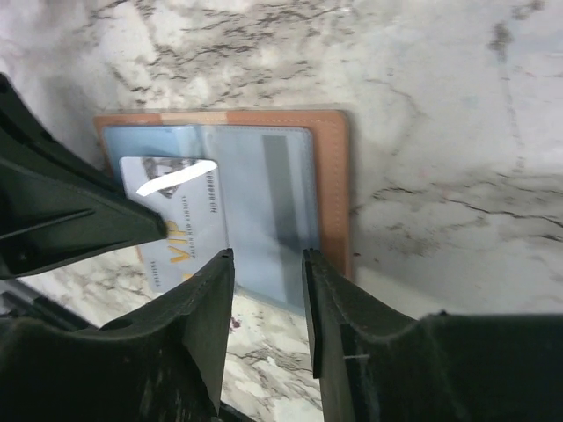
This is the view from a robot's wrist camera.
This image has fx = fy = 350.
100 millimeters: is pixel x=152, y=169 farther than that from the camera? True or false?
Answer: true
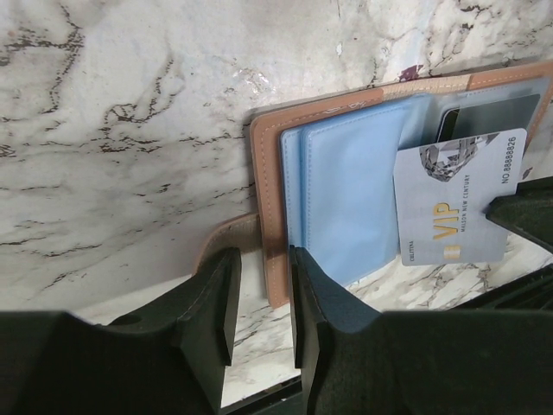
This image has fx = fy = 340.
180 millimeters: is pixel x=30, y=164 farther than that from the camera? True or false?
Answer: false
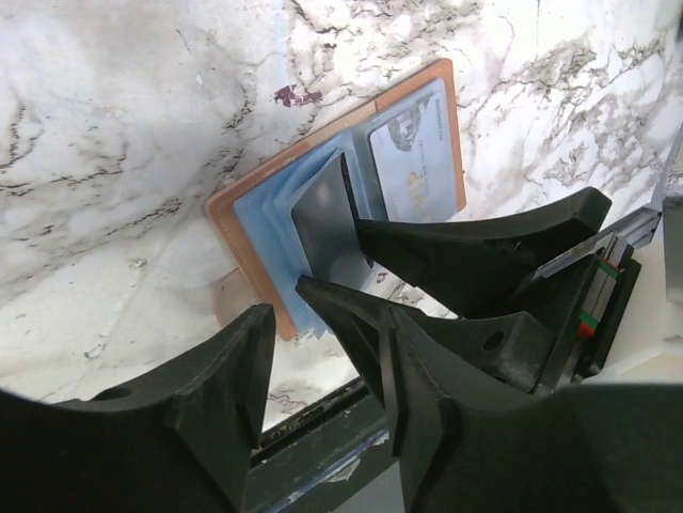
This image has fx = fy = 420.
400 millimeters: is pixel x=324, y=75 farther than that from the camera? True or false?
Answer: false
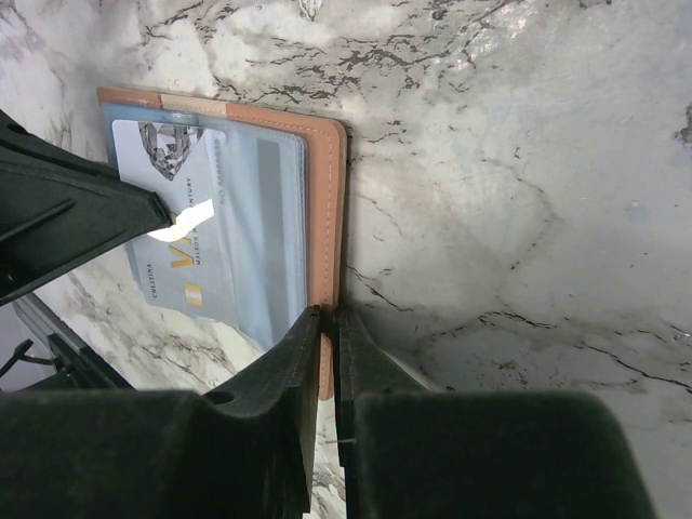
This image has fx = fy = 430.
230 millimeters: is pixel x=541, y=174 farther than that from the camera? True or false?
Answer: false
